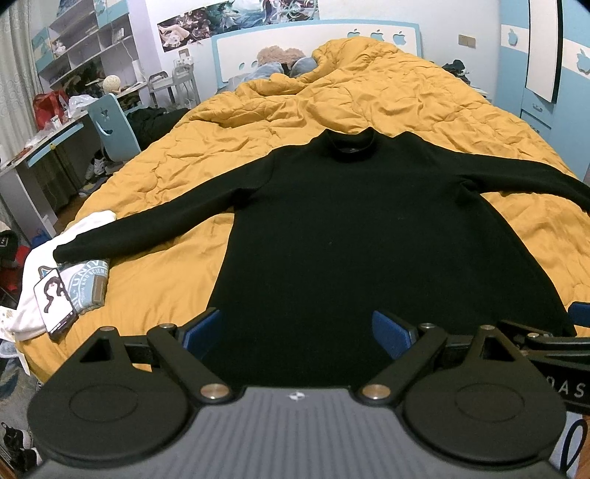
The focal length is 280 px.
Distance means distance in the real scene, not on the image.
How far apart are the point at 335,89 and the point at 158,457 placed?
3.568ft

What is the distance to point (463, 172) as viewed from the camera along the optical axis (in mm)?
497

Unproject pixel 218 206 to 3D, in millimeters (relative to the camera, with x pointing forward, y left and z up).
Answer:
(523, 152, 79)

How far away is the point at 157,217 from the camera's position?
1.666 ft

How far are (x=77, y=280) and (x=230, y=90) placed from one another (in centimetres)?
160.8

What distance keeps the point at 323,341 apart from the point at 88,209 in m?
0.692

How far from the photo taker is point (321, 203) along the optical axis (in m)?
0.504

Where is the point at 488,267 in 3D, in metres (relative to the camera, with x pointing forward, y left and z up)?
(0.331, -0.281, -0.030)

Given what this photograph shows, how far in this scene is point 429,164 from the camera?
22.14 inches

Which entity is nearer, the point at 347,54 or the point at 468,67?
the point at 347,54

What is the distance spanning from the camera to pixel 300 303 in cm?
33.2

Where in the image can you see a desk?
(41, 144)

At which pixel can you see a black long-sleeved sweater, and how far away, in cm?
[350,228], 43.9 cm

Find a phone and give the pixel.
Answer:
(55, 302)

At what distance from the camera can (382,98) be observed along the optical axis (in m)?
0.814

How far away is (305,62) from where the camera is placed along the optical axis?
1213 millimetres

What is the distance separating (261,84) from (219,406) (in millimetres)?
1386

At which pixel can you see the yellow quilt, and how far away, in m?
[369,96], 0.822 m

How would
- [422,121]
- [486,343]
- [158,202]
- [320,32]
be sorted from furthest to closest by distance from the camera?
[320,32], [422,121], [158,202], [486,343]

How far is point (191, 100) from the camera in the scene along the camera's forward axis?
1802 millimetres

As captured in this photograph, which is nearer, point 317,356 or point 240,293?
point 317,356
